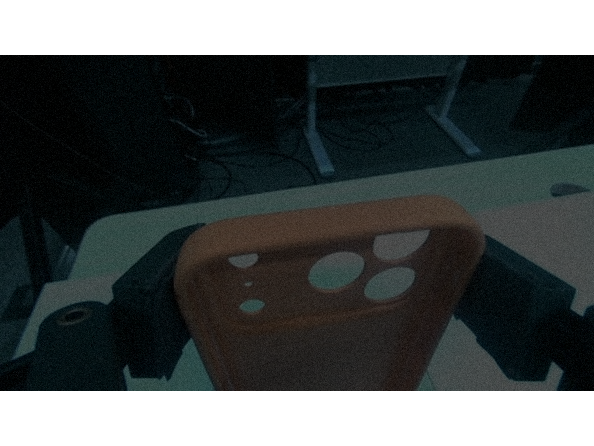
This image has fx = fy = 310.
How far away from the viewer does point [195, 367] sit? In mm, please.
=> 217 mm.
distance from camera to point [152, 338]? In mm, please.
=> 66 mm.
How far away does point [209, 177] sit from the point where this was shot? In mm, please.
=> 1413 mm.
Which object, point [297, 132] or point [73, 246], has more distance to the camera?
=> Point [297, 132].
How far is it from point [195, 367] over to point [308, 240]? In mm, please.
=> 199 mm.
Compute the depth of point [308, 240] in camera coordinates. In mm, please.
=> 63 mm.
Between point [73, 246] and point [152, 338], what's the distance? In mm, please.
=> 1301 mm.
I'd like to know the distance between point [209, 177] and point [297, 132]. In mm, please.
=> 542 mm.
